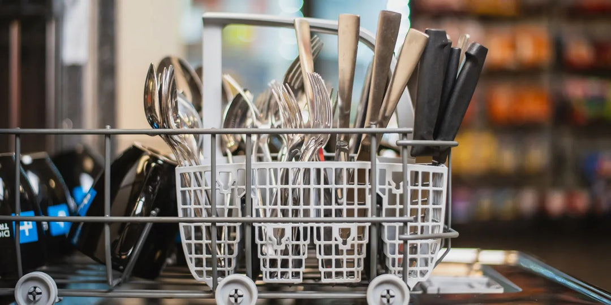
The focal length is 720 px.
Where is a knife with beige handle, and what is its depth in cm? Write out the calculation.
Pixel: (375, 94)
Opposite edges: (349, 215), (391, 12)
Size in the image = √((391 − 349)² + (215 − 12)²) = 207 px
Actual size ≈ 18.5 cm
Depth = focal length × actual size ÷ size in the image = 720 × 18.5 ÷ 207 = 64.3 cm
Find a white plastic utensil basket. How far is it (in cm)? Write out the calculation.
Pixel: (317, 204)
Opposite edges: (181, 216), (443, 216)
Size in the image = 443 − 181 = 262 px
Actual size ≈ 22.9 cm
Depth = focal length × actual size ÷ size in the image = 720 × 22.9 ÷ 262 = 62.9 cm
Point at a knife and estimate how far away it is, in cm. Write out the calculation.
Pixel: (345, 85)
Opposite edges: (340, 200), (349, 14)
Size in the image = √((349 − 340)² + (200 − 14)²) = 186 px
Actual size ≈ 16.8 cm
Depth = focal length × actual size ÷ size in the image = 720 × 16.8 ÷ 186 = 65.0 cm
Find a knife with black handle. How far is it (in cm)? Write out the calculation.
Pixel: (429, 88)
Opposite edges: (418, 155), (438, 30)
Size in the image = √((438 − 418)² + (155 − 30)²) = 127 px
Actual size ≈ 11.1 cm
Depth = focal length × actual size ÷ size in the image = 720 × 11.1 ÷ 127 = 62.9 cm
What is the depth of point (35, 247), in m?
0.682
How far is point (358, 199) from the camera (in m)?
0.629
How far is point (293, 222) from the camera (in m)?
0.617
